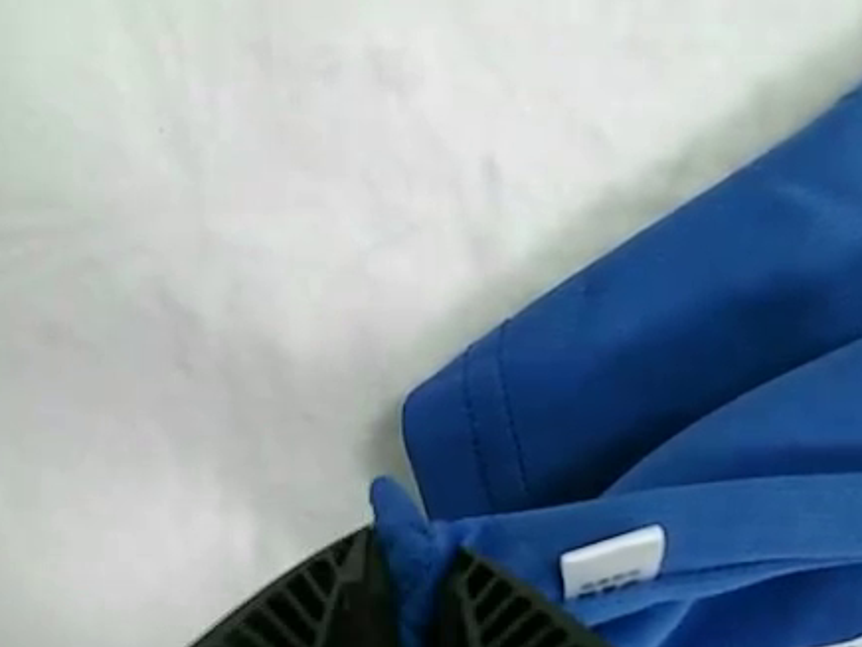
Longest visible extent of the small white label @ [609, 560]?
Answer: 1.7 centimetres, roughly.
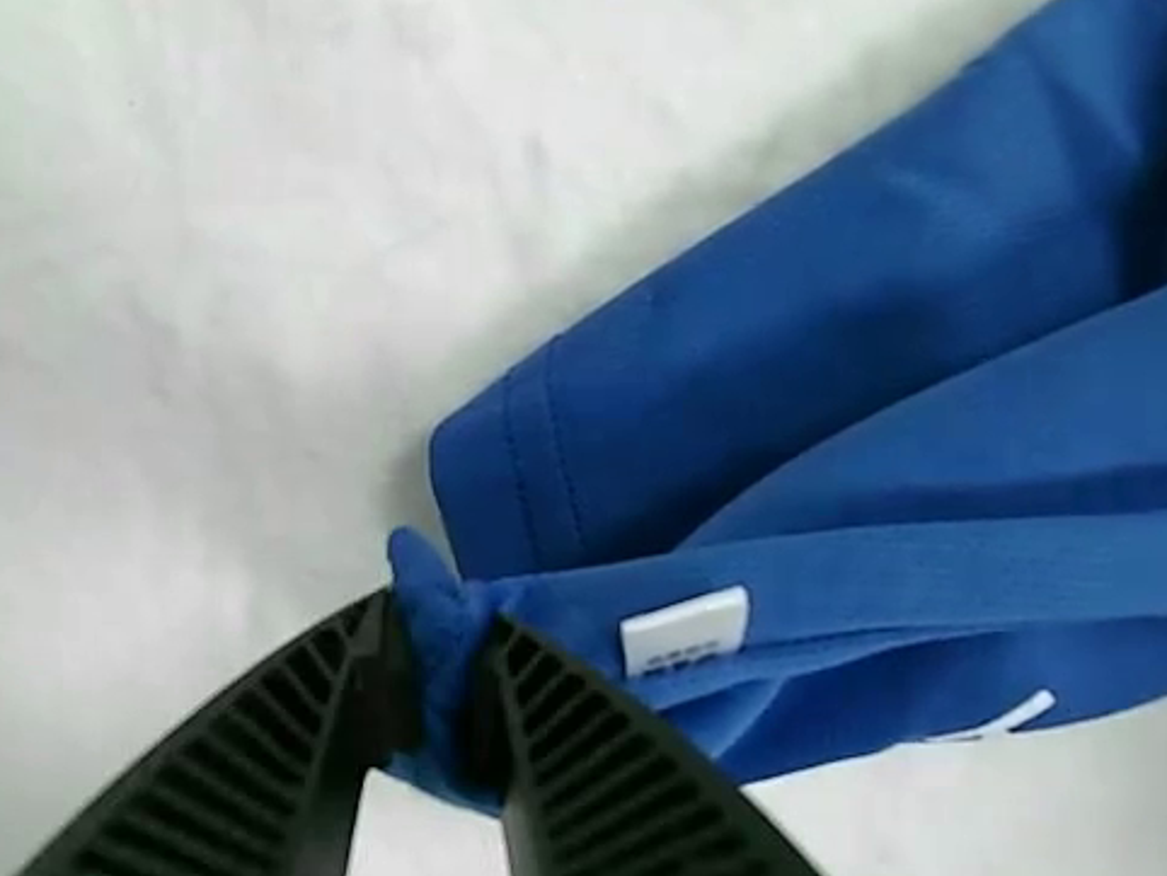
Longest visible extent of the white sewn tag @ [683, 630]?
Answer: 1.7 centimetres, roughly.
